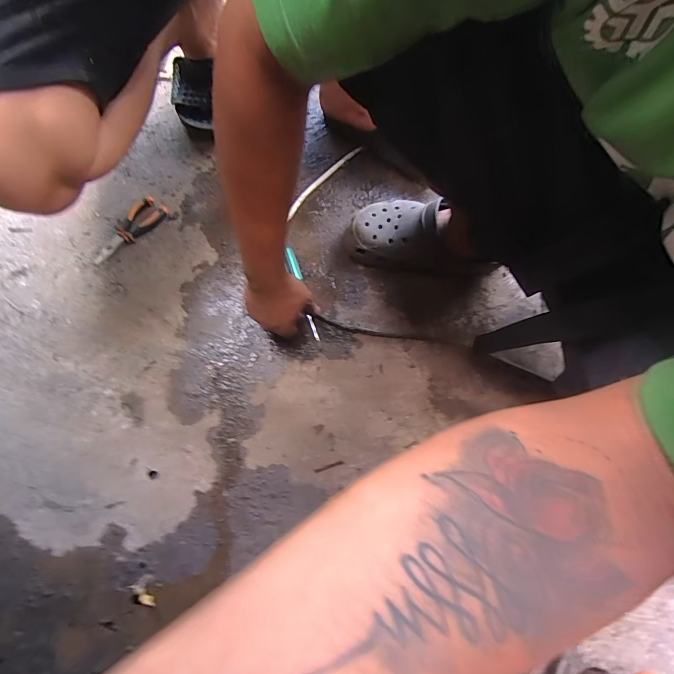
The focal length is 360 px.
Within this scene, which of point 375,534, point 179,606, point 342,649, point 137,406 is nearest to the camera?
point 342,649

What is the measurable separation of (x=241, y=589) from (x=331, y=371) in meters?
0.47

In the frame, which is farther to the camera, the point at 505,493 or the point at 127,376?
the point at 127,376

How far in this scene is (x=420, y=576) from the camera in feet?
0.34

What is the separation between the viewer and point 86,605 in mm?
442

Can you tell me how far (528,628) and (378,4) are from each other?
276 mm

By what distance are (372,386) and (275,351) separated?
0.538 ft

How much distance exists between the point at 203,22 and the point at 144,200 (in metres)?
0.30

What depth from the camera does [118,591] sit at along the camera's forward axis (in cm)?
45.1

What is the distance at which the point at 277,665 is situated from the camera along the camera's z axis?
0.263 feet

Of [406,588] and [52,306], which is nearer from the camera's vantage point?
[406,588]

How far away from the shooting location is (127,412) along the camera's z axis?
0.53 metres

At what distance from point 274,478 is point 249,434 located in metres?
0.07

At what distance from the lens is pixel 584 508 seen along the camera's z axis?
0.13 metres

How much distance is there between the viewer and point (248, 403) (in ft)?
1.79

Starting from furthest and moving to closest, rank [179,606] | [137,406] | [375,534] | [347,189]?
1. [347,189]
2. [137,406]
3. [179,606]
4. [375,534]

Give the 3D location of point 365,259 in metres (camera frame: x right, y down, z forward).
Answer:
(0.048, -0.134, 0.642)

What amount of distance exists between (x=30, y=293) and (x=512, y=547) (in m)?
0.76

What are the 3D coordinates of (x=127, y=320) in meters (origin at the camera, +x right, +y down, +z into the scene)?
(-0.347, -0.026, 0.574)

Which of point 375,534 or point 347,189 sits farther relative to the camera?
point 347,189

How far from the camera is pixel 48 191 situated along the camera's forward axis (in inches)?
17.40

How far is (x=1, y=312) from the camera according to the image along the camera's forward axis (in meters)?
0.57

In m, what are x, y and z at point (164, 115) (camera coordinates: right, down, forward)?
(-0.348, -0.444, 0.727)
